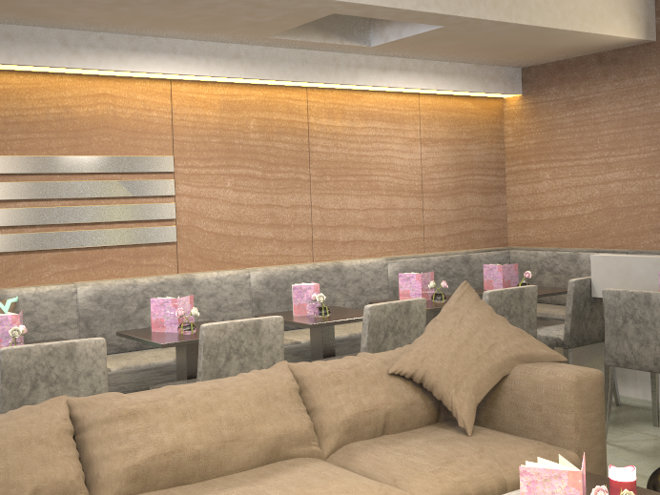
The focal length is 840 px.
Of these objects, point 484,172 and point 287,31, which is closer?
point 287,31

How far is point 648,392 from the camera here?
16.7 ft

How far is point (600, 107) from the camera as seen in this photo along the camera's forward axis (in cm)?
579

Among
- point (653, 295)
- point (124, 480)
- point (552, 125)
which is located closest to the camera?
point (124, 480)

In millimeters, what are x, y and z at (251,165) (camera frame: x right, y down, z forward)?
(-486, -506, 5168)

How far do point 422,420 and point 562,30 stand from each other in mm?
2822

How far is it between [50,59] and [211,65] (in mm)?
939

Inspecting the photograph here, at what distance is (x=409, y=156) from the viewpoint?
233 inches

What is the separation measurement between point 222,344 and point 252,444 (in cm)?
80

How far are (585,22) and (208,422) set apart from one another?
3589mm

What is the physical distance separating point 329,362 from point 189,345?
107 cm

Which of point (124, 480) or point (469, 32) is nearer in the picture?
point (124, 480)

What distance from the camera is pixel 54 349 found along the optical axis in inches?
118

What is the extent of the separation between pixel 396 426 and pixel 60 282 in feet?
7.50

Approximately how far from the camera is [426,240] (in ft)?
19.8

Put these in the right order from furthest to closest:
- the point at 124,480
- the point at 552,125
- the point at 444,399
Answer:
the point at 552,125 → the point at 444,399 → the point at 124,480

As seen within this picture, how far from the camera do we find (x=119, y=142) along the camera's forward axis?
4.66m

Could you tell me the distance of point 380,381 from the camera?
300 centimetres

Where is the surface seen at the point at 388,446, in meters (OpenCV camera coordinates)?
(0.19, 0.66, 2.85)

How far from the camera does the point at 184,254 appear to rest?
491cm

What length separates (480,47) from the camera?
5.35 meters

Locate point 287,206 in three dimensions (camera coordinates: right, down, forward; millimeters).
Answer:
(-270, -261, 5335)

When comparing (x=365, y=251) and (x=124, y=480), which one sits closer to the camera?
(x=124, y=480)
